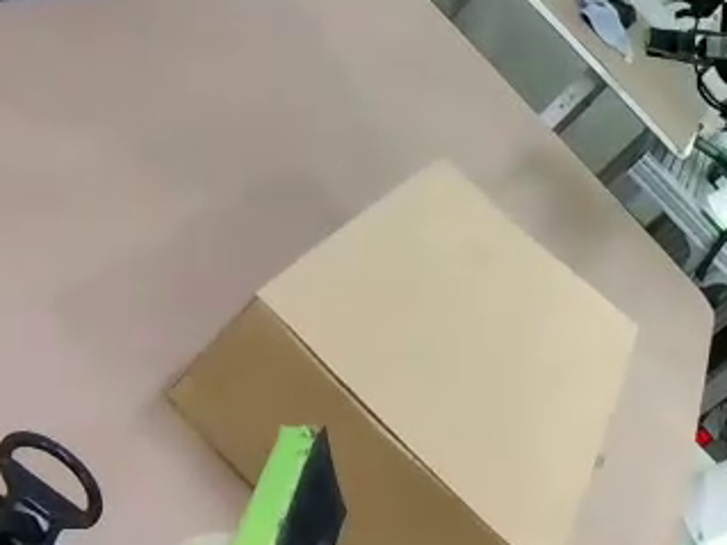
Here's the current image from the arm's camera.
Between the surface at [267, 480] and the surface at [156, 121], the one closer to the camera is the surface at [267, 480].
In terms of distance to the camera, between the surface at [370, 308] and the surface at [231, 28] the larger belongs to the surface at [231, 28].
Looking through the camera, the surface at [363, 329] is about 38.1 cm away.
